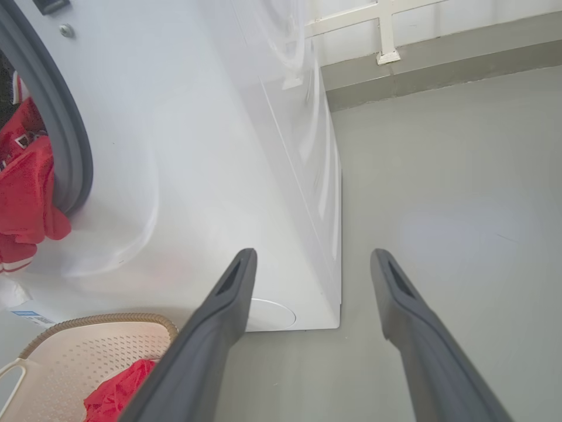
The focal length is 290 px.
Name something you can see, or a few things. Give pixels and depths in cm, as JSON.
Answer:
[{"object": "round cap", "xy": [273, 313], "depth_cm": 37.3}, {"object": "grey gasket", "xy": [67, 146], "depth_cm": 23.6}, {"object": "basket", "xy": [75, 357], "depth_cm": 44.8}, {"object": "blue label", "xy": [26, 313], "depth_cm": 48.8}, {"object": "low wall ledge", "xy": [486, 53], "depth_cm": 67.3}]

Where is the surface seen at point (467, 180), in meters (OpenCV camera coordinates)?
(0.352, -0.058, 0.514)

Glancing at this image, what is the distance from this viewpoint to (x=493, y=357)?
31.4cm

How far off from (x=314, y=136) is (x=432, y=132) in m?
0.410

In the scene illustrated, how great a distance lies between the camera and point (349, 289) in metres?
0.444

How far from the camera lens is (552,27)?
66.1cm

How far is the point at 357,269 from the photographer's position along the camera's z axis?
464 mm

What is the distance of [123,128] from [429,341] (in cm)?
22.8

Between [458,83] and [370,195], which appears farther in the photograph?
[458,83]

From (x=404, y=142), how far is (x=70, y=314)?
71.1 centimetres

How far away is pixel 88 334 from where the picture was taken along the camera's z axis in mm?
420

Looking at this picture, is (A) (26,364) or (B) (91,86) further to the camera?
(A) (26,364)

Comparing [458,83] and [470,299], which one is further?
[458,83]

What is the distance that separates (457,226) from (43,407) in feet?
2.268

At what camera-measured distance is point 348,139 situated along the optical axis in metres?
0.723

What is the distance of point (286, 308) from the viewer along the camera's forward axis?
35.8 centimetres

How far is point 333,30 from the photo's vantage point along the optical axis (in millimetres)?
788

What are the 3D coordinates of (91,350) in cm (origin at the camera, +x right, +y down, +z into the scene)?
(-28.4, 20.9, 44.3)
